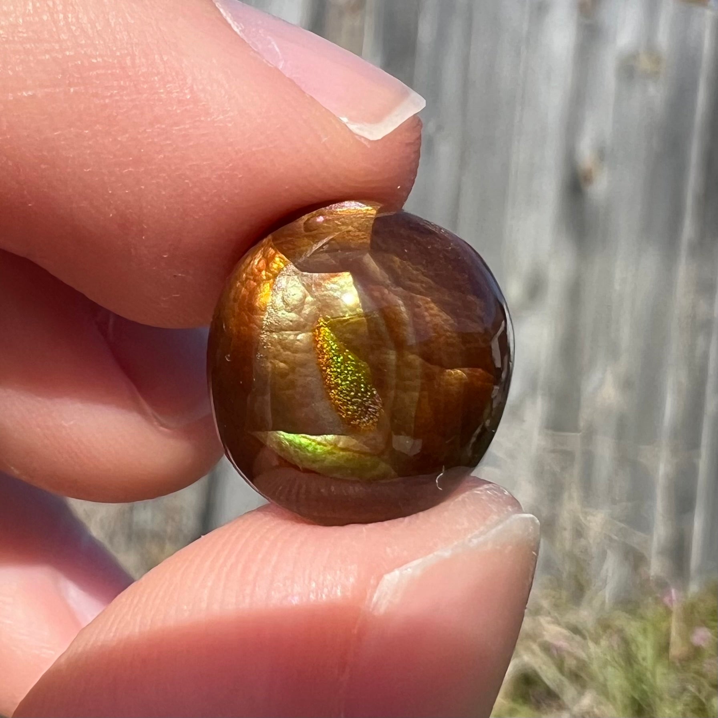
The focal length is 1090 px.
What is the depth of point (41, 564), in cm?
7.4
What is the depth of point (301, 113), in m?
0.06
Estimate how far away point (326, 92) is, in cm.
5.6
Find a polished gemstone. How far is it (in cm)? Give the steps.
Position in the image: (359, 363)
Edges: (316, 520), (400, 212)
Apparent size = sqrt((400 - 316)**2 + (520 - 212)**2) = 319 px
Physical size ~ 1.5 cm
Distance from the camera = focal length * physical size / apparent size = 1090 * 1.5 / 319 = 5.1 cm
